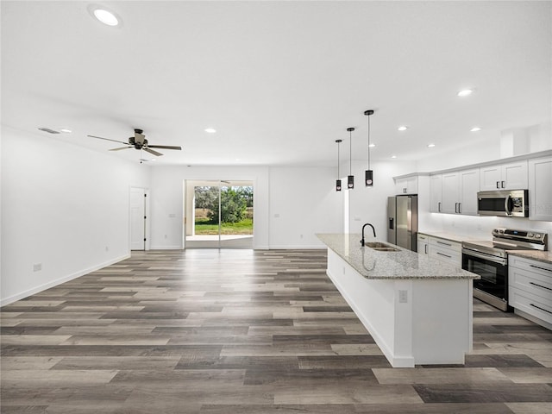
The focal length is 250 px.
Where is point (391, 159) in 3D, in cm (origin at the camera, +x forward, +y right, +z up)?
(683, 309, 129)

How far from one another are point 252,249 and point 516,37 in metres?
7.28

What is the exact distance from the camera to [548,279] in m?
2.93

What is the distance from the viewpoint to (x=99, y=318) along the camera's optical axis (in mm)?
3326

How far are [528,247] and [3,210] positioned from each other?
766cm

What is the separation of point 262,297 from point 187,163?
5.09m

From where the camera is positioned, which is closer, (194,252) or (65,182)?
(65,182)

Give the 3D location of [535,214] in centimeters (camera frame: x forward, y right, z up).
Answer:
(345, 351, -10)

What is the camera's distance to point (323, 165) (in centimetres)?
788

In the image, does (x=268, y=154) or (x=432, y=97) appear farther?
(x=268, y=154)

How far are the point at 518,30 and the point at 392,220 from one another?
5.46 m

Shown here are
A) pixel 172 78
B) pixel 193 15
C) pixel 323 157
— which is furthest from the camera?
pixel 323 157

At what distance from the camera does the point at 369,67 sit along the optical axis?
217 cm

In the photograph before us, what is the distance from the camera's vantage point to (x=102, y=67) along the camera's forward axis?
2162 mm

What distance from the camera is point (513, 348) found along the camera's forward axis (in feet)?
8.59

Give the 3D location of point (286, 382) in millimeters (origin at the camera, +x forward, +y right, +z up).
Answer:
(2141, 91, -1478)

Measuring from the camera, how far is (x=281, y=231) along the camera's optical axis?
8.32m

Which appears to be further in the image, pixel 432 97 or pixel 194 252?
pixel 194 252

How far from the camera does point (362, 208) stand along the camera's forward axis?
23.8 ft

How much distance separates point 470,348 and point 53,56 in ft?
14.3

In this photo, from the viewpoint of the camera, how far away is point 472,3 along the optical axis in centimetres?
148

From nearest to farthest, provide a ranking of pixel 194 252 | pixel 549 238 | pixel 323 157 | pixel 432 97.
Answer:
pixel 432 97 < pixel 549 238 < pixel 323 157 < pixel 194 252

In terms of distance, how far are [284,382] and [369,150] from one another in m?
4.83
